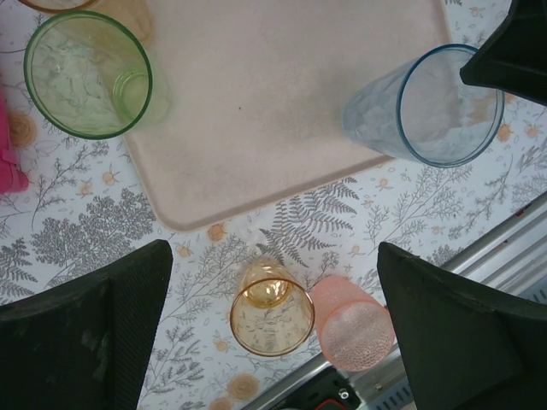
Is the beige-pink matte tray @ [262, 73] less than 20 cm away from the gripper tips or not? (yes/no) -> no
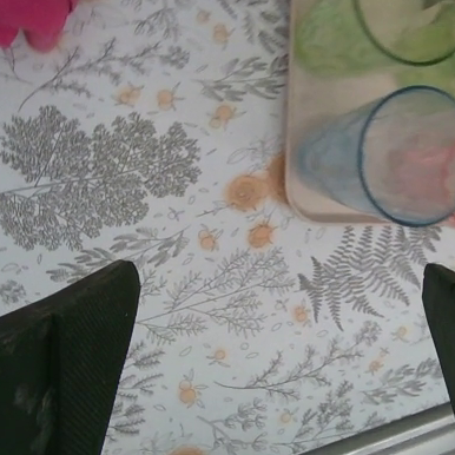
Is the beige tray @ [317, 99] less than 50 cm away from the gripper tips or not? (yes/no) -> yes
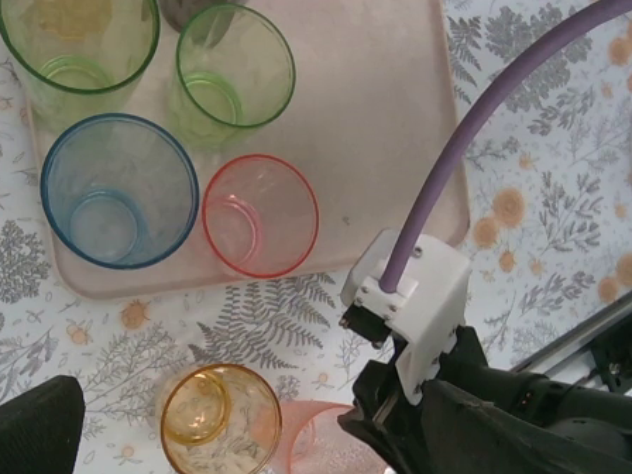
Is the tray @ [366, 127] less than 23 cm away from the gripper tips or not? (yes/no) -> no
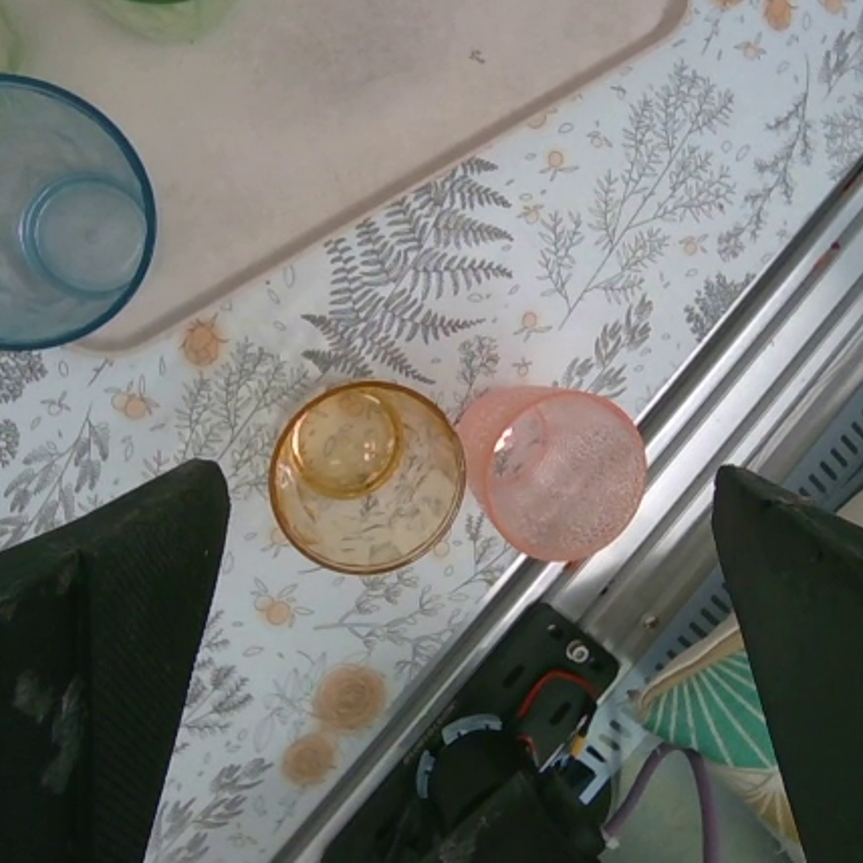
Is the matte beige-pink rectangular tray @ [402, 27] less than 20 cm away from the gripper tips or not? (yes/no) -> no
